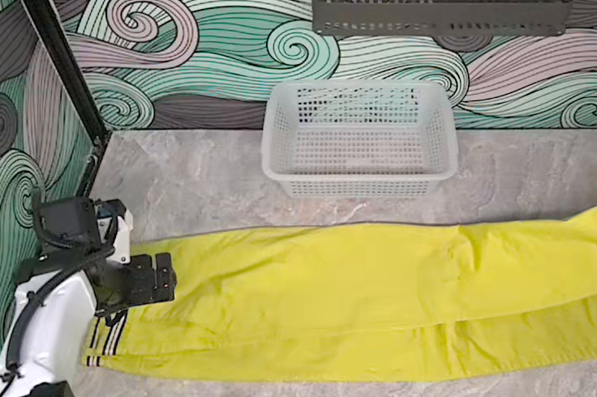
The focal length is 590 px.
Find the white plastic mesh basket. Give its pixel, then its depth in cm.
(327, 140), 121.4 cm
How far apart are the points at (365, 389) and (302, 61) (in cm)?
62.0
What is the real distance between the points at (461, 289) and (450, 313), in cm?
4.8
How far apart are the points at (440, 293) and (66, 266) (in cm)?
57.6
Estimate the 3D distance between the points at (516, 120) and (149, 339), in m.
0.837
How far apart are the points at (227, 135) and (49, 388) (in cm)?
82.6
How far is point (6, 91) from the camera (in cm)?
96.1
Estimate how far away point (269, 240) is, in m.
1.035
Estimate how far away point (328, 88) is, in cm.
119.3
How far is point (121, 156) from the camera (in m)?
1.194
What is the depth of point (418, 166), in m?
1.170
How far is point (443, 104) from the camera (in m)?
1.166
